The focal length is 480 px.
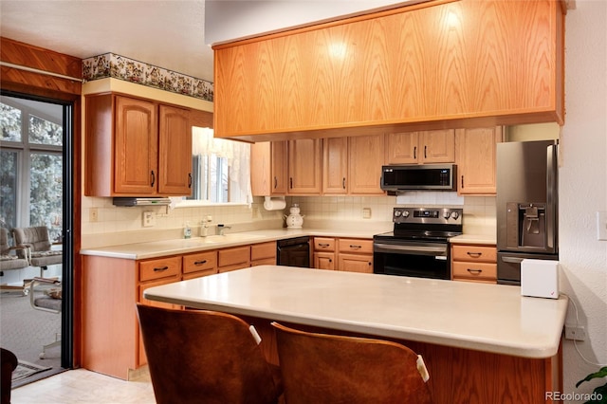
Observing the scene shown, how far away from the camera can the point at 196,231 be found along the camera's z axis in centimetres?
459

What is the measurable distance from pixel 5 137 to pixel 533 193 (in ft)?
14.8

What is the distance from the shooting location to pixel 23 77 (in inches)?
129

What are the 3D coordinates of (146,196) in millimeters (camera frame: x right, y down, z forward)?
(-1274, -42, 3871)

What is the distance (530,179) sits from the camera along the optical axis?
367 centimetres

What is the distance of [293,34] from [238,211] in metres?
3.13

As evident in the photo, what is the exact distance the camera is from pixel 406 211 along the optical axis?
5035mm

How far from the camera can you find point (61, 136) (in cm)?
390

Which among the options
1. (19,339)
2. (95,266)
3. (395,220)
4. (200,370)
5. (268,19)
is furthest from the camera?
(395,220)

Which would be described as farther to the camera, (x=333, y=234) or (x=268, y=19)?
(x=333, y=234)

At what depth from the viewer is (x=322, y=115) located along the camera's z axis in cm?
216

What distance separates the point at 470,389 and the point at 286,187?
3.93 meters

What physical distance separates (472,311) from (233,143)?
12.1 feet

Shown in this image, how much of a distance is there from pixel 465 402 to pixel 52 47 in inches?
136

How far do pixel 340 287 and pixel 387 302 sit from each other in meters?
0.33

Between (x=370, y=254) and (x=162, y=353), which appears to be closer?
(x=162, y=353)

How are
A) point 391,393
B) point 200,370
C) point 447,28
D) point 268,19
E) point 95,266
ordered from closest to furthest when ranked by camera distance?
point 391,393
point 200,370
point 447,28
point 268,19
point 95,266

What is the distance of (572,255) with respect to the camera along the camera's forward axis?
6.93 ft

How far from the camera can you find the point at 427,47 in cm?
192

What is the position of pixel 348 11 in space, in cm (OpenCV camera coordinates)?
(19, -82, 205)

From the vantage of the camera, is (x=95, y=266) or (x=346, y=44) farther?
(x=95, y=266)

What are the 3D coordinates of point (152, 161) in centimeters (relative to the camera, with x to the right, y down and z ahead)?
(-122, -33, 386)

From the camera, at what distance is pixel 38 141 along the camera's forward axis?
406 cm
